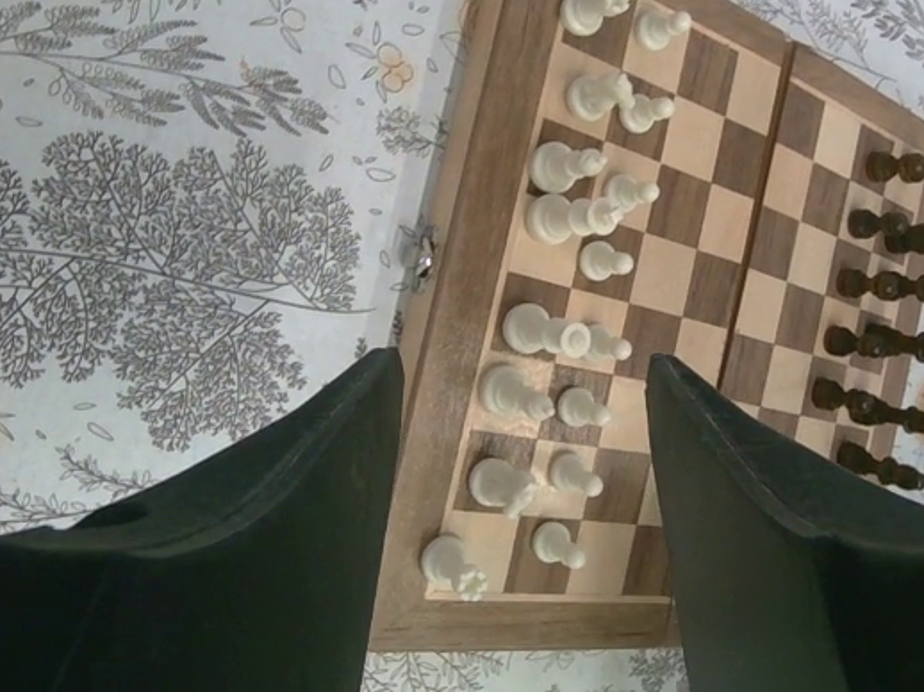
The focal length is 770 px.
To bring the tool in line with the dark pawn at <867, 223>, nudge it right.
Along the tool axis, the cream-white chessmen at <589, 6> sits beyond the tool tip by 0.18 meters.
The approach depth from the fingertips to the square wooden chessboard at <742, 247> is about 0.15 meters.
Measured along the approach axis, the fingertips are short of the dark pawn at <867, 223> by 0.19 meters.
